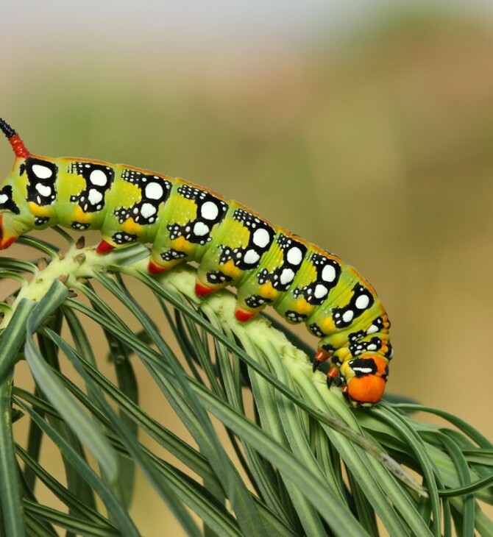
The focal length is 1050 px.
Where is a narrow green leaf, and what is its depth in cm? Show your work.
Pixel: (60, 393)
Opposite edges: (35, 307), (110, 481)
Size in pixels = √((110 − 35)² + (481 − 307)²) = 189 px
True size ≈ 2.7 cm
Distance = focal length × true size / size in pixels = 1050 × 2.7 / 189 = 15.0 cm
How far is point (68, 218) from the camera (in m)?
0.218
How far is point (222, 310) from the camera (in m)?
0.212
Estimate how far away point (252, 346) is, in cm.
20.1
